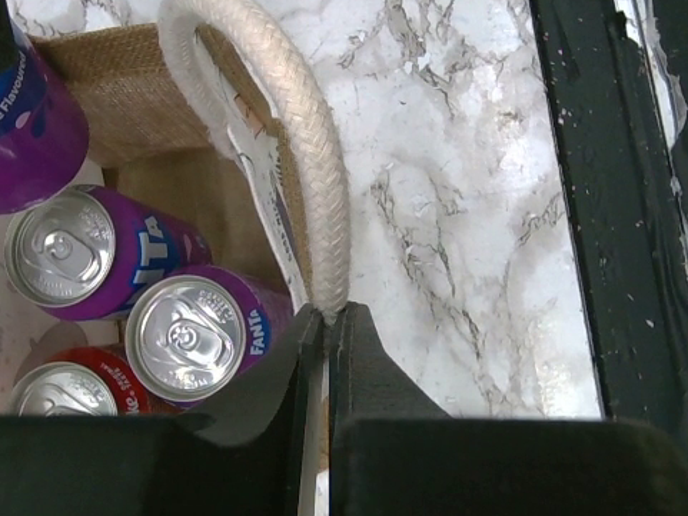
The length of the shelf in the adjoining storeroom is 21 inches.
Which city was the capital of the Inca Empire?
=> Cusco
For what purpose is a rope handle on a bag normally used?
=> It is normally used for lifting and carrying the bag.
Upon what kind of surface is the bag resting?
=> A white, marble-patterned surface
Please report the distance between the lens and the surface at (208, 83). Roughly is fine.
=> 19 cm.
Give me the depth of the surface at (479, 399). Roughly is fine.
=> Around 34 cm.
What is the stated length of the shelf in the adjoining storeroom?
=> The stated length of the shelf is 21 inches.
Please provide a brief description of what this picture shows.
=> A black gripper is holding the pale rope handle of an open brown bag, with purple and red drink cans visible beside the handle.
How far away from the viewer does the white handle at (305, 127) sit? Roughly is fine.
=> The camera is 12 cm from the white handle at (305, 127).
